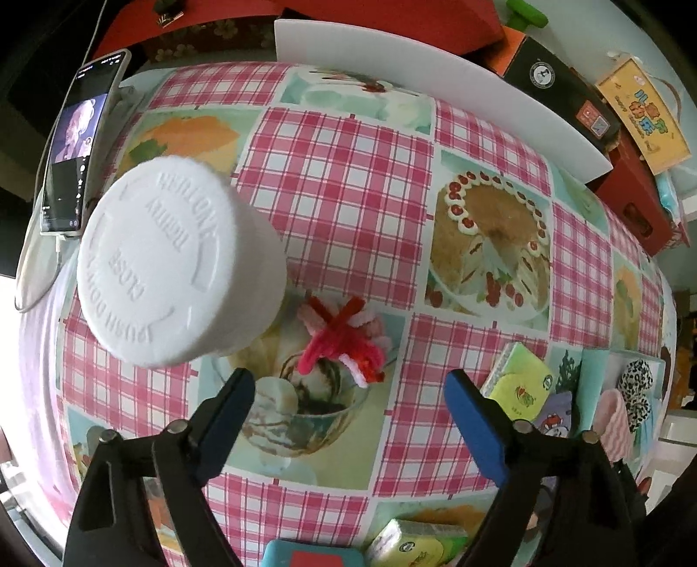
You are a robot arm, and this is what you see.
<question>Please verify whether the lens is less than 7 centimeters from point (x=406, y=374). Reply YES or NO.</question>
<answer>NO</answer>
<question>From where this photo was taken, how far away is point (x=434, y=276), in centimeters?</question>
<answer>15.8 centimeters</answer>
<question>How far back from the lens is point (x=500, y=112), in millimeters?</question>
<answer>186 millimeters</answer>
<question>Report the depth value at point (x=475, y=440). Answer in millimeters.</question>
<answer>76 millimeters</answer>
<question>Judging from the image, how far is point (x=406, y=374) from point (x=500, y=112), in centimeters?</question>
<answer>26.2 centimeters</answer>
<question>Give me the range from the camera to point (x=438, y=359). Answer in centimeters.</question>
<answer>15.5 centimeters</answer>
